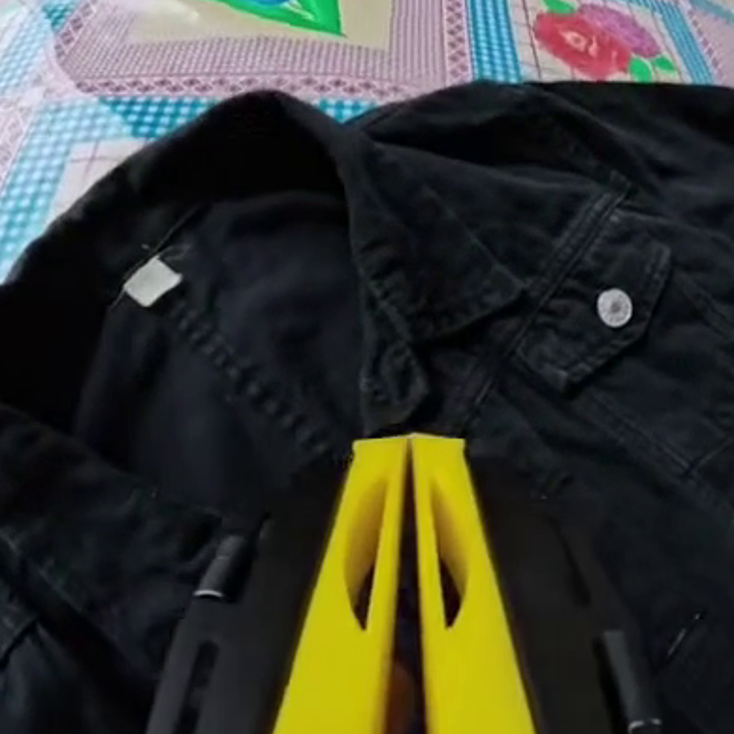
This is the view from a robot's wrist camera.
> Compared with the surface at [177, 6], is the surface at [255, 98] closer to the camera?
yes
> Camera-to-surface at [593, 25] range?
Looks like 36.9 cm.
> Estimate the distance from the camera to the surface at [164, 593].
The depth is 17.1 cm.
> Which is more close to camera, the surface at [384, 198] or the surface at [47, 716]?
It looks like the surface at [47, 716] is nearer.
> Where along the depth axis is the surface at [192, 477], counting from the camera?
19.9 cm from the camera.
